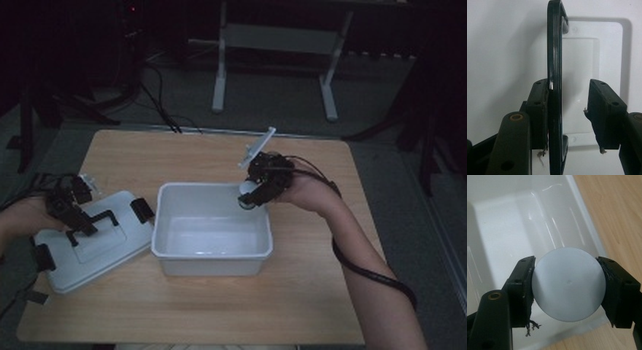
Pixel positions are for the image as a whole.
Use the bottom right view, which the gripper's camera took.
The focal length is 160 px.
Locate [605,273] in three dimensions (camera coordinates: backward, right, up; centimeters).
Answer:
(-8.9, 2.8, -0.6)

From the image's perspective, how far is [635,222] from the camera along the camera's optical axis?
12.40 inches

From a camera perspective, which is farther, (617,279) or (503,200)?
(503,200)

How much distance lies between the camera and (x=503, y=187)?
26.7 centimetres

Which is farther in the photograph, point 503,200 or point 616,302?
point 503,200

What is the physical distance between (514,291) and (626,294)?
51 millimetres

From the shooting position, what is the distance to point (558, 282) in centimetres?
8.5

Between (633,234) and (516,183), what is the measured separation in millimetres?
235

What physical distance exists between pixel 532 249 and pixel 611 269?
0.20 metres

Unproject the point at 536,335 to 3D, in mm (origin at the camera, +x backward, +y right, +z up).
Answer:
(-249, -28, -116)

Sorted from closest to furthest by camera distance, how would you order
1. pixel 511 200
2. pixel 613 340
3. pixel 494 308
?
pixel 494 308 < pixel 613 340 < pixel 511 200

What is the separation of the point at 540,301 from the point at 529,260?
26mm

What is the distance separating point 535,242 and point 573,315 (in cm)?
21.0

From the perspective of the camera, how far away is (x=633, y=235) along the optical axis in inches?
12.14

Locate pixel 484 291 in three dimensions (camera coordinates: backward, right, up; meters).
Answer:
(-0.252, -0.114, -0.047)

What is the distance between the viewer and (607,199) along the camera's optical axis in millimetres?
318

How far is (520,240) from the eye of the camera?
0.905 feet

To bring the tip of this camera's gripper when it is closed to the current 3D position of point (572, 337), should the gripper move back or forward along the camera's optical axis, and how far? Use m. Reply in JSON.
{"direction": "forward", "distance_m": 0.145}

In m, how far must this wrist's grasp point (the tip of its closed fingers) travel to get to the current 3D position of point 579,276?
0.03

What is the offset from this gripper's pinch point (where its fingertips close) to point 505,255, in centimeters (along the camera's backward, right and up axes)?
(-15.5, -8.9, 1.8)

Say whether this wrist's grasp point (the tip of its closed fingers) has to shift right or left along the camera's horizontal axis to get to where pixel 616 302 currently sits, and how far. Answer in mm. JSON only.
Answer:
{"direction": "right", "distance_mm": 24}

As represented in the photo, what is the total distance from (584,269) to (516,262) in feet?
0.65

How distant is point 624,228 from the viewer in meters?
0.31

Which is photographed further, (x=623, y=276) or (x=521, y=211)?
(x=521, y=211)

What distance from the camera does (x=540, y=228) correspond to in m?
0.28

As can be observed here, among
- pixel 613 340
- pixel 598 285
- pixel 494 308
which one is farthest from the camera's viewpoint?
pixel 613 340

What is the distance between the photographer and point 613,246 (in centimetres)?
29.9
